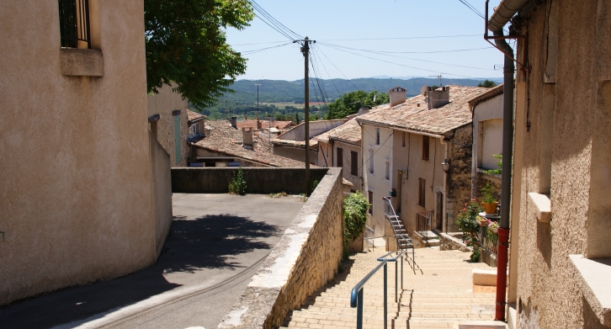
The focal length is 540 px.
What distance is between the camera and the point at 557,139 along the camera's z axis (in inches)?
141

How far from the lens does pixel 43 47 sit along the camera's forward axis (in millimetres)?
6754

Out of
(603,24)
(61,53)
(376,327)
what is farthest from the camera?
(61,53)

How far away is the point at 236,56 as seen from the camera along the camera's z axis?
1227 centimetres

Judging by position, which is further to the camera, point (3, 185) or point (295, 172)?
point (295, 172)

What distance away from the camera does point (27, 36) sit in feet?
21.6

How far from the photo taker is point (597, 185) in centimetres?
275

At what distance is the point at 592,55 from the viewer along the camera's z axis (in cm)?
278

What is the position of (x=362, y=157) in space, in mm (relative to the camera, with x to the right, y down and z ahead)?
(3203, -380, 30609)

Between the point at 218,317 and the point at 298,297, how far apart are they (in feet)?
3.06

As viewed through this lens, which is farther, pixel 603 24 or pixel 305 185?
pixel 305 185

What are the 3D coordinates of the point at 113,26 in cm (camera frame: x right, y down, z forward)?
(-269, -193, 761)

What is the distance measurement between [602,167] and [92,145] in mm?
6399

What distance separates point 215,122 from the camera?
45.1 m

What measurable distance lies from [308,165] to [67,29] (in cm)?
916

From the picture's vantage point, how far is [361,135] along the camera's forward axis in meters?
30.8

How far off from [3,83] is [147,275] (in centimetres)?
325

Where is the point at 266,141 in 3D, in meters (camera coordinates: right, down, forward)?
(-3.43, -1.99, 47.56)

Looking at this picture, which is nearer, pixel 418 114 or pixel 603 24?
pixel 603 24

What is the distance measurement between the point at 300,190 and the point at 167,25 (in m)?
6.56

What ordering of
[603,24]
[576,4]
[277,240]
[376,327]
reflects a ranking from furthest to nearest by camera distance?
[277,240]
[376,327]
[576,4]
[603,24]

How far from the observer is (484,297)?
25.6 feet

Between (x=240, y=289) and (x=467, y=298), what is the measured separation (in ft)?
10.5
